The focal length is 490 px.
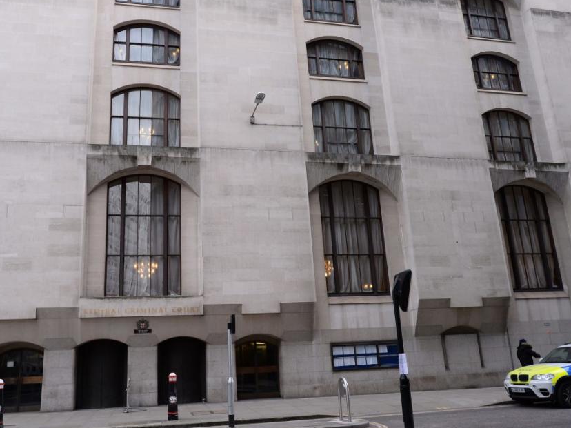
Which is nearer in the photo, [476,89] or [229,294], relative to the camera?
[229,294]

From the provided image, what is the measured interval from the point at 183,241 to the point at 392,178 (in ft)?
30.9

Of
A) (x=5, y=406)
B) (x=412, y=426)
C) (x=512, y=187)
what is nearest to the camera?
(x=412, y=426)

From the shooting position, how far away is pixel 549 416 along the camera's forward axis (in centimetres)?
1289

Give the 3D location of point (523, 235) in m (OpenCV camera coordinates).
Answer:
(11.09, 1.00, 23.76)

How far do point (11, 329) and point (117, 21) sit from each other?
13527 mm

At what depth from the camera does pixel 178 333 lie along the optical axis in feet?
58.9

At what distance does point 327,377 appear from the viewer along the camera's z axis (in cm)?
1914

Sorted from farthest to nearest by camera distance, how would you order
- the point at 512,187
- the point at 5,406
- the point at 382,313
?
the point at 512,187 → the point at 382,313 → the point at 5,406

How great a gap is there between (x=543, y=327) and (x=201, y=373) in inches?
590

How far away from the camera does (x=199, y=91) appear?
20.5m

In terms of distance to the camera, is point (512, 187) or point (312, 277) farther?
point (512, 187)

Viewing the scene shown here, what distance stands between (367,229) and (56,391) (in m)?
13.8

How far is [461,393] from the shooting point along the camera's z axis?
18.7 meters

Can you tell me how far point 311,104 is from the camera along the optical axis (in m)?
22.6

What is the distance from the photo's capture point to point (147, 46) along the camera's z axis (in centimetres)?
2169

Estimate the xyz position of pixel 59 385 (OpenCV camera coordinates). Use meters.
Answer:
(-7.83, 5.95, 16.61)

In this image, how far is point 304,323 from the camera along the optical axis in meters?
19.1

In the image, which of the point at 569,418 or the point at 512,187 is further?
the point at 512,187

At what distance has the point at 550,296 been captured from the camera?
22.9 m

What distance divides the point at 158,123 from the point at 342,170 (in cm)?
813

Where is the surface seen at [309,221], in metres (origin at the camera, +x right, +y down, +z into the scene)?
(0.98, 0.31, 20.23)

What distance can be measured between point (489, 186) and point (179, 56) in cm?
1505
